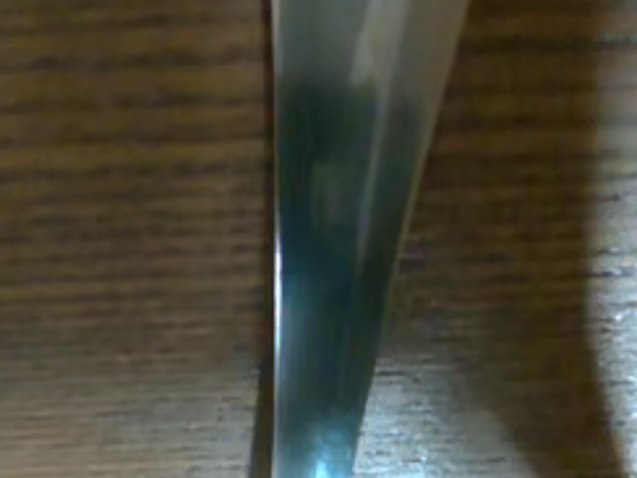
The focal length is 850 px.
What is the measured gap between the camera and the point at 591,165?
0.078 meters

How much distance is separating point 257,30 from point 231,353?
0.100 ft

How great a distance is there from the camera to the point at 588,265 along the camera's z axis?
82 millimetres

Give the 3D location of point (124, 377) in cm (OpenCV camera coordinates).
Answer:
(-1.9, 1.3, 8.0)

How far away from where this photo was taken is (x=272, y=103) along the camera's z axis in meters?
0.072

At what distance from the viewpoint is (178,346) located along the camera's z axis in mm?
80

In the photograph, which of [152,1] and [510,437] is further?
[510,437]

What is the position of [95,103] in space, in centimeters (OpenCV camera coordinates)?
(-1.9, -1.1, 6.9)

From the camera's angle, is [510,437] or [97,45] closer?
[97,45]

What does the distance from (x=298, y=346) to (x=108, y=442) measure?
0.072 ft

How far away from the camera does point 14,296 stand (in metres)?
0.075

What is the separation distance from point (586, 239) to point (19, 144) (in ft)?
0.167

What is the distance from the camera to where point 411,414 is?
8.7cm

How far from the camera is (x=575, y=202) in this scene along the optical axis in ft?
0.261

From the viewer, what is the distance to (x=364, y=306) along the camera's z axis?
81 millimetres

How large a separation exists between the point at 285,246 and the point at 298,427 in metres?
0.020

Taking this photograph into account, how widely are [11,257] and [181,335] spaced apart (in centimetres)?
1.7

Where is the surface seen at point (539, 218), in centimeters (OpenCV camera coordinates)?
(1.9, -0.2, 8.0)

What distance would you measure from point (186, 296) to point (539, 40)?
37mm

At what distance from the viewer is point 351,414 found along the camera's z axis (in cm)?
8.6
